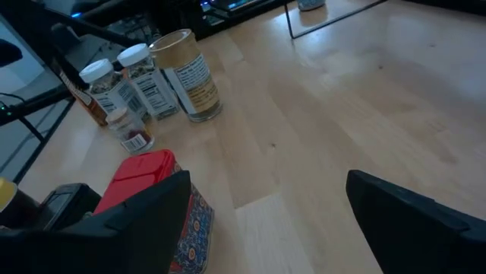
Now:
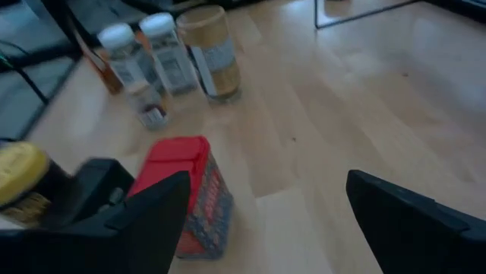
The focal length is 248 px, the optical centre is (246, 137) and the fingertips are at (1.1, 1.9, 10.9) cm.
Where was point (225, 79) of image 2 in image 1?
[202, 96]
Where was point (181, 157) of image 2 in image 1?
[144, 171]
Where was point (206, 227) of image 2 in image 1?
[180, 244]
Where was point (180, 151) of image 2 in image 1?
[143, 167]
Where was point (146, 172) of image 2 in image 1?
[111, 190]
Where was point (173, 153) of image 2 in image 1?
[137, 169]
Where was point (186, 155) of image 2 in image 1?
[149, 170]
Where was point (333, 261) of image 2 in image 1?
[318, 266]
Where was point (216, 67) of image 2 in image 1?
[190, 85]
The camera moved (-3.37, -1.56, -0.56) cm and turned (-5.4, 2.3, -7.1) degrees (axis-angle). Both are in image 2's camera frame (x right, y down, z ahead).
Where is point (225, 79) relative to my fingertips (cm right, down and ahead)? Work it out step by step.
In image 1: (202, 96)
Lens distortion: small
Corrected for the turn = (202, 96) rotated by (5.4, -2.3, 7.1) degrees = (198, 65)
Shift in x = 198 - 225 = -27 px
Pixels from centre = 198 - 246 = -48 px
Depth = (focal length × move right - pixels from centre × move ahead) / shift = (248 × (-3.37) - (-48) × (-0.56)) / (-27) = (-835.76 - 26.88) / (-27) = -862.64 / (-27) = 31.9 cm
Right of the camera = (x - centre x) × depth / focal length = (225 - 246) × 31.9 / 248 = -2.7 cm
Down from the camera = (y - centre y) × depth / focal length = (79 - 137) × 31.9 / 248 = -7.5 cm
From the fingertips = (right, down, depth) - fingertips = (-2.7, -7.5, 31.9) - (1.1, 1.9, 10.9) = (-3.8, -9.4, 21.0) cm
Between the fingers? no
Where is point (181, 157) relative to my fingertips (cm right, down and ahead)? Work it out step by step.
In image 1: (144, 171)
Lens distortion: small
Corrected for the turn = (144, 171) rotated by (5.4, -2.3, 7.1) degrees = (131, 134)
Shift in x = 131 - 181 = -50 px
Pixels from centre = 131 - 246 = -115 px
Depth = (focal length × move right - pixels from centre × move ahead) / shift = (248 × (-3.37) - (-115) × (-0.56)) / (-50) = (-835.76 - 64.4) / (-50) = -900.16 / (-50) = 18.0 cm
Right of the camera = (x - centre x) × depth / focal length = (181 - 246) × 18.0 / 248 = -4.7 cm
Down from the camera = (y - centre y) × depth / focal length = (157 - 137) × 18.0 / 248 = 1.5 cm
From the fingertips = (right, down, depth) - fingertips = (-4.7, 1.5, 18.0) - (1.1, 1.9, 10.9) = (-5.8, -0.4, 7.1) cm
Between the fingers? no
